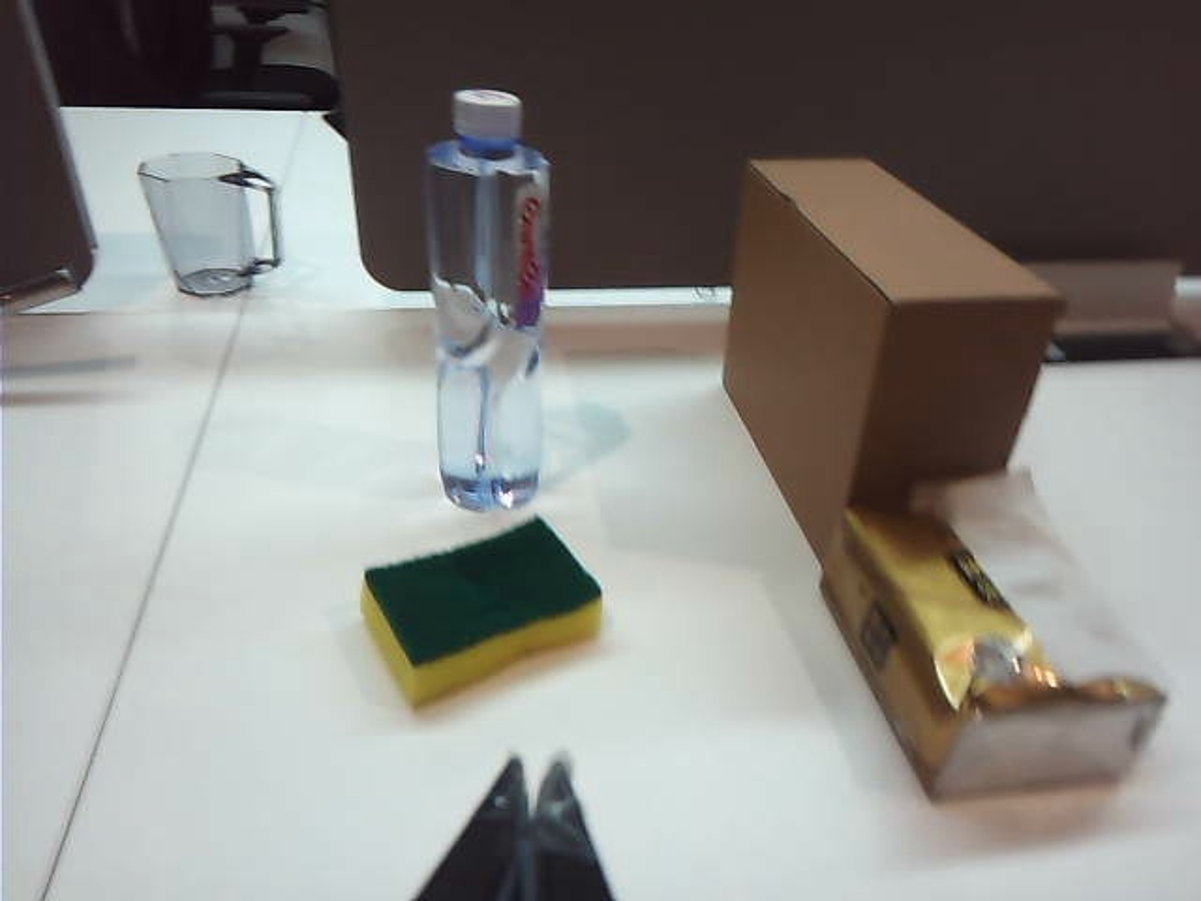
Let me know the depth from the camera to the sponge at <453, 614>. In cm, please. 41.5
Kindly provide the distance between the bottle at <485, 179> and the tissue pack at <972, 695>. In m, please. 0.324
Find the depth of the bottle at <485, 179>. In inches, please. 16.5
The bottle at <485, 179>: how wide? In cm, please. 5.7
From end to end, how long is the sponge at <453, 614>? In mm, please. 107
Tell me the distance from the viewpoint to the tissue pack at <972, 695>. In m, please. 0.360
